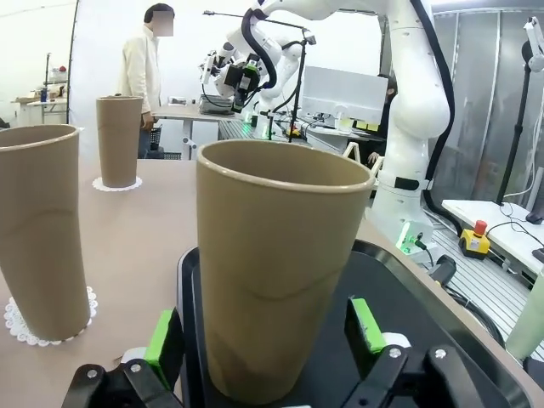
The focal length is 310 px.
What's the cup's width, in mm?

68 mm

